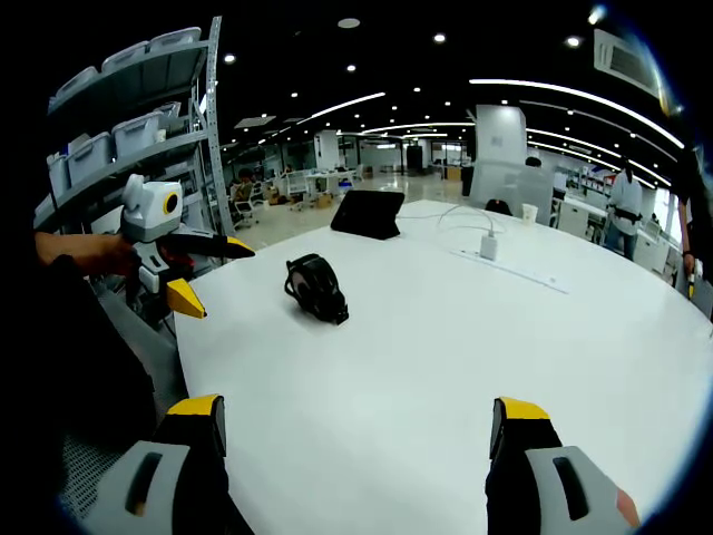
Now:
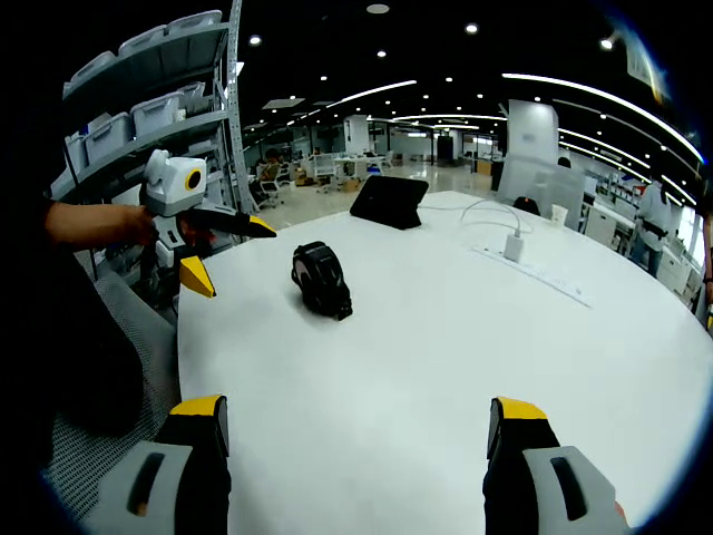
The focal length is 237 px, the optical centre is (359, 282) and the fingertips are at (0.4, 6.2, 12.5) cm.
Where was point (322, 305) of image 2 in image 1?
[320, 312]
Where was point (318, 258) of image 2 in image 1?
[314, 268]
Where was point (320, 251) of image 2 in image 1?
[315, 262]
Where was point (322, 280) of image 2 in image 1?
[320, 288]
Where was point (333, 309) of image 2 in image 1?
[331, 314]
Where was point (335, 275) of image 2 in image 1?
[332, 283]
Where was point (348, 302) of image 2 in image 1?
[345, 308]
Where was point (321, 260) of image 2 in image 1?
[318, 269]
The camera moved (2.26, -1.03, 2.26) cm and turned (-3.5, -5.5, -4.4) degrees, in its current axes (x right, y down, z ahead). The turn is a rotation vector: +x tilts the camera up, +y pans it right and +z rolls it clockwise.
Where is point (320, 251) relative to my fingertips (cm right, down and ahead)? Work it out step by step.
In image 1: (315, 262)
Lens distortion: small
With the camera's turn undone = (315, 262) rotated by (3.5, 5.5, 4.4) degrees = (340, 245)
Parallax in x = 340 − 320 = 20 px
Pixels from centre = 340 − 359 = -19 px
Depth = (focal length × move right − pixels from centre × move ahead) ÷ parallax = (237 × 2.26 − (-19) × 2.26) ÷ 20 = (535.62 − (-42.94)) ÷ 20 = 578.56 ÷ 20 = 28.9 cm
Right of the camera = (x − centre x) × depth ÷ focal length = (320 − 359) × 28.9 ÷ 237 = -4.8 cm
Down from the camera = (y − centre y) × depth ÷ focal length = (251 − 282) × 28.9 ÷ 237 = -3.8 cm
Offset = (right, down, depth) − fingertips = (-4.8, -3.8, 28.9) − (0.4, 6.2, 12.5) = (-5.2, -10.0, 16.4) cm
Would the fingertips close on that exact spot? no
